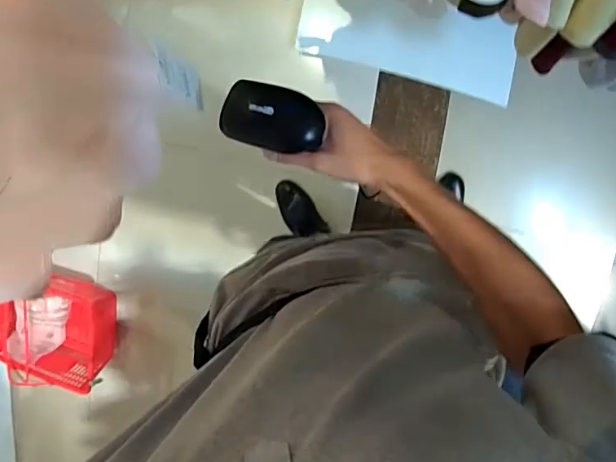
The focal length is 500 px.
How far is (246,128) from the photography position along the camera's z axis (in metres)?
0.47

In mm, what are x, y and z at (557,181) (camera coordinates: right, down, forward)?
(831, -172, 1499)

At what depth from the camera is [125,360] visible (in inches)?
69.76

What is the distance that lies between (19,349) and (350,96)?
1.51 metres

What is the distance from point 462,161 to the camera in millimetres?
1471

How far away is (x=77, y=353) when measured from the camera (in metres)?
1.69

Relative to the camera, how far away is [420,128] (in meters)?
1.41

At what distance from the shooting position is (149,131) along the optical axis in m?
0.54

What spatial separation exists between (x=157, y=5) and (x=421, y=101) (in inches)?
36.62

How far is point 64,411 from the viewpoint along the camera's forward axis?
6.279 feet

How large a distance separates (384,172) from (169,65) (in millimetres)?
249

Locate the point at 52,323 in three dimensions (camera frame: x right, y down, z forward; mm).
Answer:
(-947, 341, 1671)

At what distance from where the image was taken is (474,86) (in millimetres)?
1308

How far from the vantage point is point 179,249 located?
1.64m

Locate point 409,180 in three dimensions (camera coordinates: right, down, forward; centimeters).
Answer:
(9.6, -4.7, 46.0)

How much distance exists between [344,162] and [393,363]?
0.700 ft
